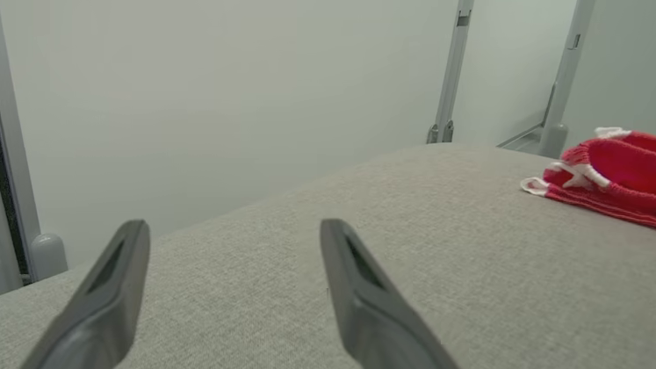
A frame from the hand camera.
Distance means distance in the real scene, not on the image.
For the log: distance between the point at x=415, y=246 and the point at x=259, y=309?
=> The point at x=415, y=246 and the point at x=259, y=309 sit about 5.0 in from each other.
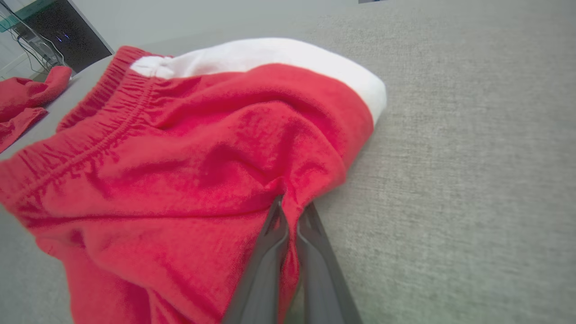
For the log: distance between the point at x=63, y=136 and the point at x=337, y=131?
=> The point at x=63, y=136 and the point at x=337, y=131 sit about 6.8 in from each other.
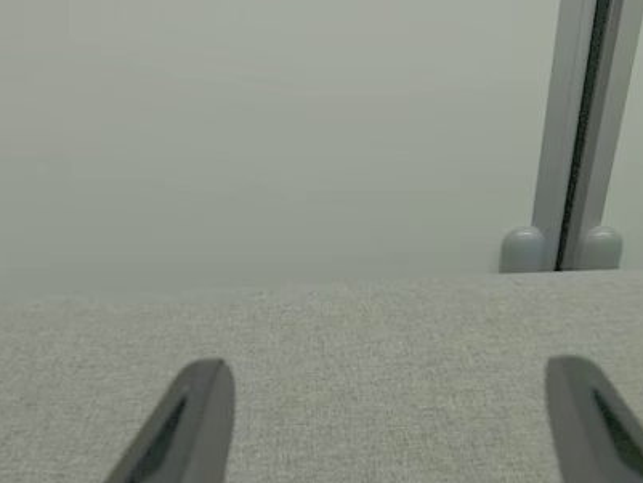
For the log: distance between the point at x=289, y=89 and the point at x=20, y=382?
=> The point at x=289, y=89 and the point at x=20, y=382 sit about 15.6 in from each other.
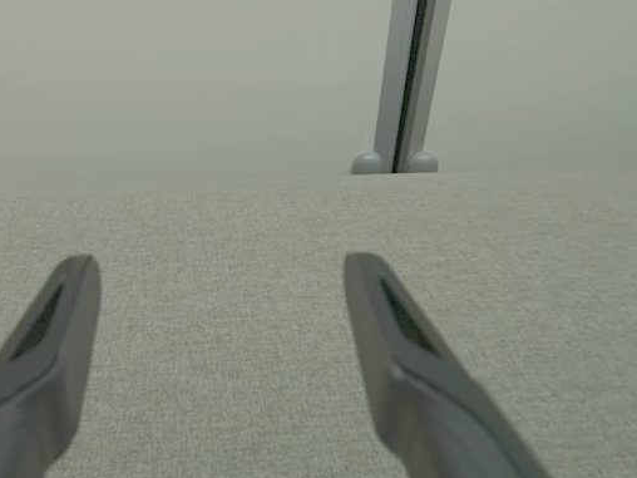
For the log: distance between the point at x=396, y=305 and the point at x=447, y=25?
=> The point at x=396, y=305 and the point at x=447, y=25 sit about 28.6 in from each other.
